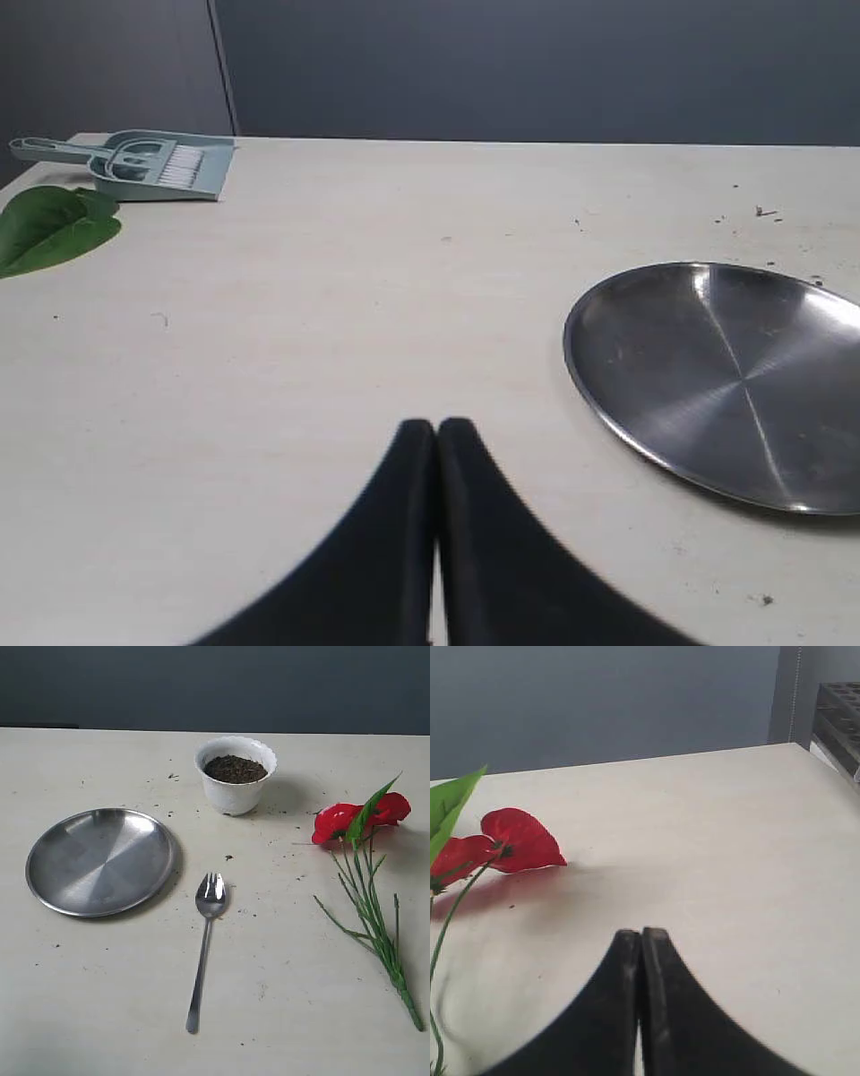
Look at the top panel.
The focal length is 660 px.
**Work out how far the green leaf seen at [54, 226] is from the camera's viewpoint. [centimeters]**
Close to 52.0 centimeters.

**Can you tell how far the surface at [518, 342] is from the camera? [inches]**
Maybe 16.1 inches.

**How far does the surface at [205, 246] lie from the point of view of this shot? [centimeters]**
Estimated at 51.1 centimeters.

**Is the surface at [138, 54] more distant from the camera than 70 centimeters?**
Yes.

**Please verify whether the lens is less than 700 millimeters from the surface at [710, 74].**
No.

